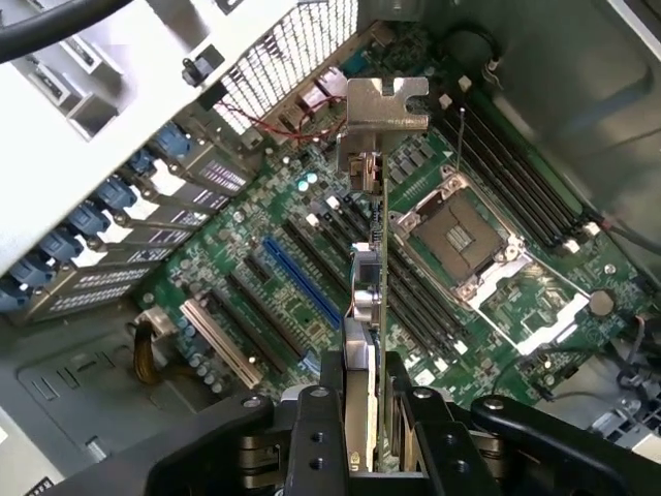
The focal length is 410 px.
closer to camera: the gpu at (x=370, y=290) or the point at (x=121, y=213)?
the gpu at (x=370, y=290)
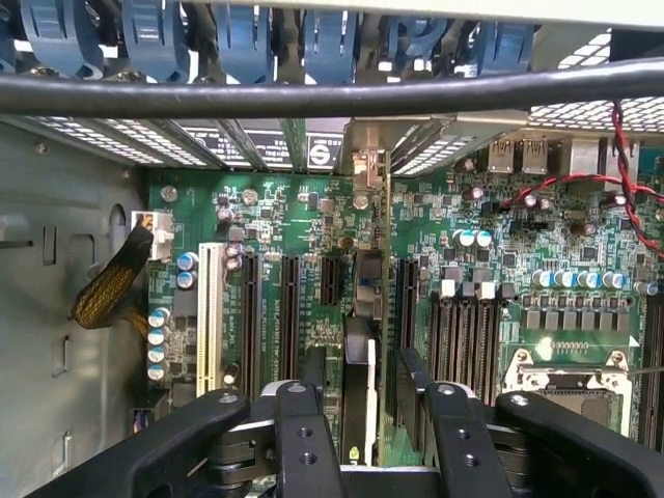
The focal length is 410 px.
closer to camera: the point at (x=512, y=344) or the point at (x=27, y=264)?
the point at (x=27, y=264)
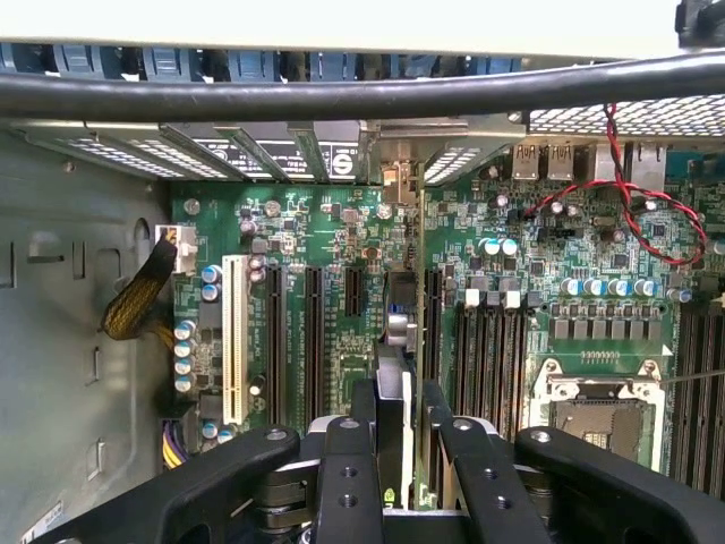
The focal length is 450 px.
closer to camera: the CPU socket at (x=596, y=413) or the gpu at (x=392, y=362)?
the gpu
